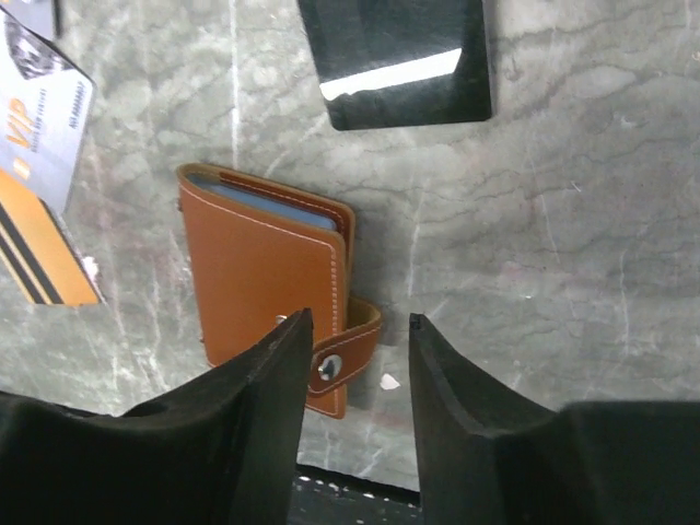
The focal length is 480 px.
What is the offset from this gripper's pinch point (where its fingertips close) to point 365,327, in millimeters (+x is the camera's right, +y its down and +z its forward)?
(3, 6, 28)

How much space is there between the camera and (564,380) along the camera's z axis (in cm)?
16.9

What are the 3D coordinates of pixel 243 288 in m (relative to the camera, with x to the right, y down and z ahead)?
(-0.042, 0.010, 0.190)

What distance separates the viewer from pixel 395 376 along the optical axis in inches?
8.13

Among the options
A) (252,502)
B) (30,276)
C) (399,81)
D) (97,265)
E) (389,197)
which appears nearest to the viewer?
(252,502)

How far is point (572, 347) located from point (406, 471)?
0.385 feet

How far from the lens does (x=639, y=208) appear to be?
0.130 metres

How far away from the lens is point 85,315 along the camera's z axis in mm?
295

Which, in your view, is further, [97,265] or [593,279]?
[97,265]

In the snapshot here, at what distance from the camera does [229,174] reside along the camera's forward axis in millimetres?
186

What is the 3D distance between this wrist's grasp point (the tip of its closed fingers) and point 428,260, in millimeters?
38

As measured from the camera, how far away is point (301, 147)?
170 mm

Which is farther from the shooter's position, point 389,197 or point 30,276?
point 30,276

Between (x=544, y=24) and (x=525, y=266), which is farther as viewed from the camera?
(x=525, y=266)

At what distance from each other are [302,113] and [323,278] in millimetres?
57

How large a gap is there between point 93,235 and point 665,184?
253 mm

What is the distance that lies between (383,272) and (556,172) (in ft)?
0.238

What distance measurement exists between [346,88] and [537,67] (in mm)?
57

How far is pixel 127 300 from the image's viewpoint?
0.267 metres

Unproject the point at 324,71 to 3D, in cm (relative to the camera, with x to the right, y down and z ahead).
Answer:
(-0.8, -6.0, 14.8)

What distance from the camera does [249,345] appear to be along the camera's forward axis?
212mm

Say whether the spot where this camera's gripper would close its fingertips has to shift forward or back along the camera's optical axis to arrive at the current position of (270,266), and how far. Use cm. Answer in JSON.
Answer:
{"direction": "forward", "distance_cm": 2.5}

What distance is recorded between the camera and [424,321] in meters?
0.132

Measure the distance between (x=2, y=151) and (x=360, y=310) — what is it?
7.82 inches

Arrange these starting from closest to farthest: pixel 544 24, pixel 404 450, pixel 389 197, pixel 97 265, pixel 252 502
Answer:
pixel 252 502, pixel 544 24, pixel 389 197, pixel 404 450, pixel 97 265

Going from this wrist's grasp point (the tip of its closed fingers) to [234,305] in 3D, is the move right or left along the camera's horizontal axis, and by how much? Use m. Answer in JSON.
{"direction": "left", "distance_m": 0.050}

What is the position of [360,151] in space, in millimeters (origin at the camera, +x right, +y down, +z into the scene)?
(4, -38, 161)
